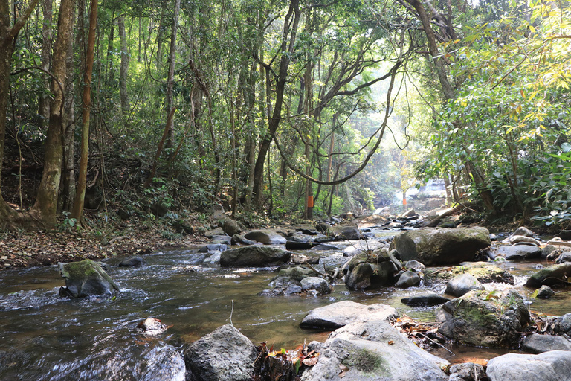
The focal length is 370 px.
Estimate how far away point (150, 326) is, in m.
2.965
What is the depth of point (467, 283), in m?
3.602
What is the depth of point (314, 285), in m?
4.207
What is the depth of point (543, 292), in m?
3.336
